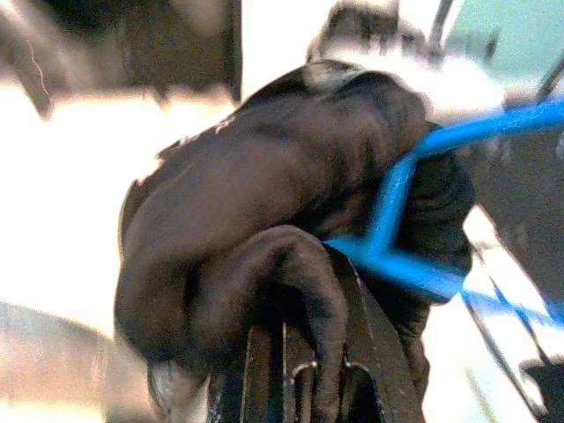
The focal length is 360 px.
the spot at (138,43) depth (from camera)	0.928 metres
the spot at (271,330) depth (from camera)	0.067 metres
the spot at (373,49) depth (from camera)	0.921 metres
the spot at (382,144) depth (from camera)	0.100 metres
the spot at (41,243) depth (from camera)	0.837 metres
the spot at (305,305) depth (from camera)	0.067 metres
